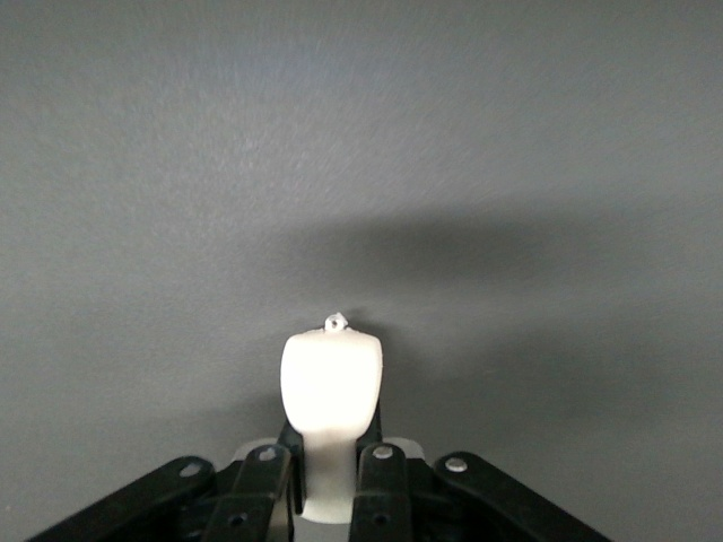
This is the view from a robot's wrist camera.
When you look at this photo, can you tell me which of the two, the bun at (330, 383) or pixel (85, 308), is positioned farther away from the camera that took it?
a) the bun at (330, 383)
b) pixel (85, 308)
b
